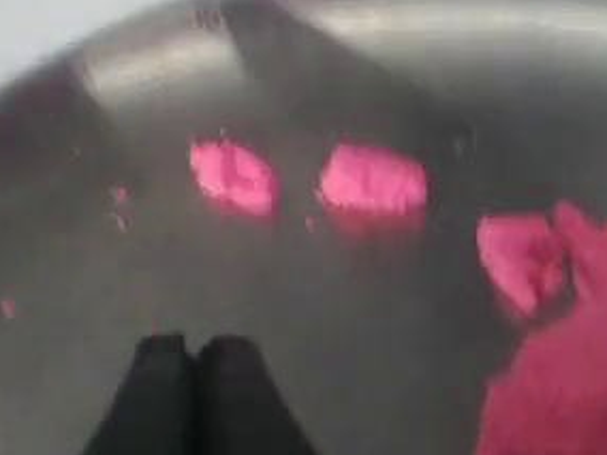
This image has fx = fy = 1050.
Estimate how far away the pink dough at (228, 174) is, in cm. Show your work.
Physical span: about 1.5 cm
Endpoints: (191, 162), (278, 191)
Span in pixels = sqrt((278 - 191)^2 + (191 - 162)^2) = 92 px
Depth = focal length * physical span / span in pixels = 1050 * 1.5 / 92 = 17.1 cm
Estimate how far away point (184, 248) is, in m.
0.16
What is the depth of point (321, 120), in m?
0.17
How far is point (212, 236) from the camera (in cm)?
16.1
